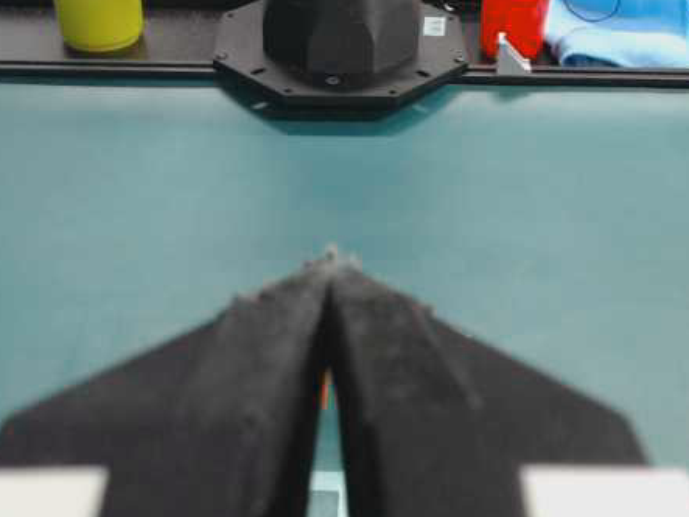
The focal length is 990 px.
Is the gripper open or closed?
The gripper looks closed, with its fingertips together.
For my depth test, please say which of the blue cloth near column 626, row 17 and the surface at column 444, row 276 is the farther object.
Given the blue cloth near column 626, row 17 and the surface at column 444, row 276, the farther one from the lens is the blue cloth near column 626, row 17.
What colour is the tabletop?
Teal green
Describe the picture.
Dark gripper fingers point across a mostly bare surface towards a black mounted base, with brightly coloured containers and a cloth along the far edge.
